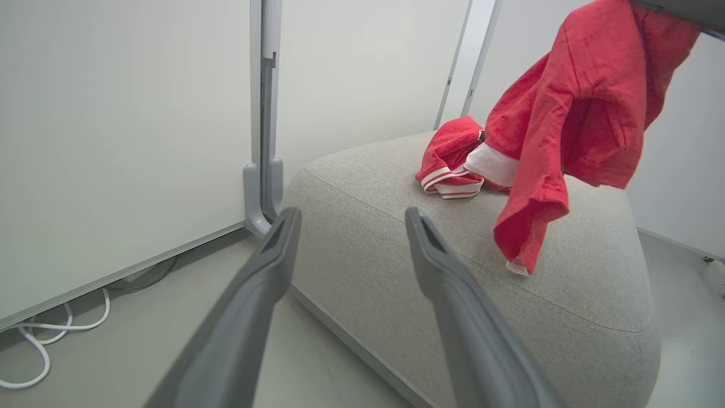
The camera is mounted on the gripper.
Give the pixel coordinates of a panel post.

(263,170)

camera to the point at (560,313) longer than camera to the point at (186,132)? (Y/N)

N

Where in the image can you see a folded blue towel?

I don't see the folded blue towel anywhere in the frame.

